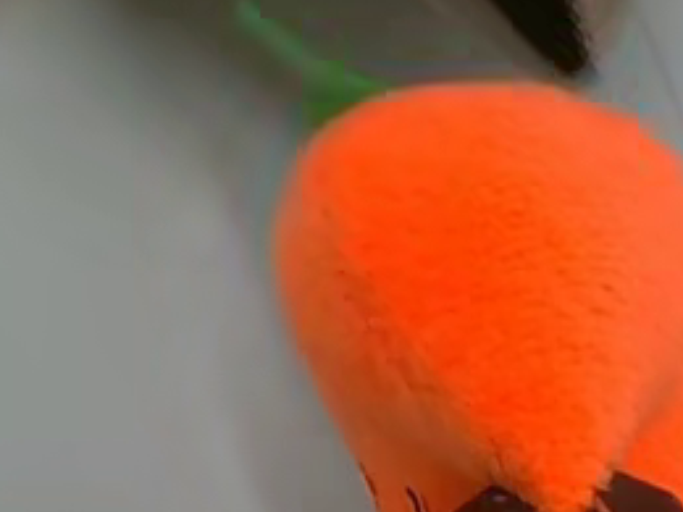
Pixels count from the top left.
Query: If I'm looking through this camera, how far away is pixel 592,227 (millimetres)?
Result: 108 millimetres
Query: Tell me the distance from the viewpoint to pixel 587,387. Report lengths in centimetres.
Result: 9.3 centimetres
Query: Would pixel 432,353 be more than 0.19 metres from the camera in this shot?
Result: no
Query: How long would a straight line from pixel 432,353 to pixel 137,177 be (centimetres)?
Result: 10.8 centimetres
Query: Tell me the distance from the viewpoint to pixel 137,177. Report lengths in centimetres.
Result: 19.5 centimetres
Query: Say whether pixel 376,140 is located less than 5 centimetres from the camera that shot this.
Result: no
